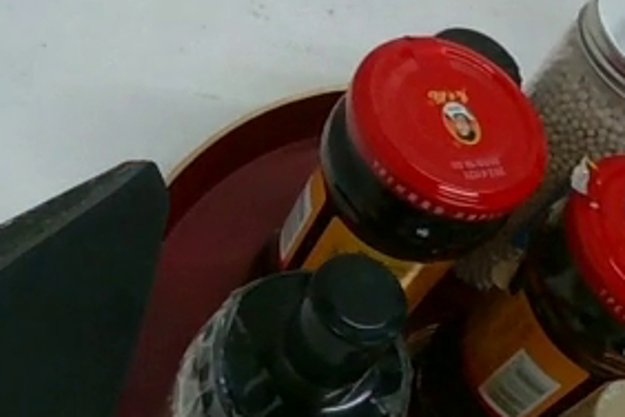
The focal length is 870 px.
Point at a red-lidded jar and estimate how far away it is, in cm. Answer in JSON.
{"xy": [433, 140], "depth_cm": 25.5}
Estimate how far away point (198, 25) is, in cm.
43.4
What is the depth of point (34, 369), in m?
0.102
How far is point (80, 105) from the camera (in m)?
0.377
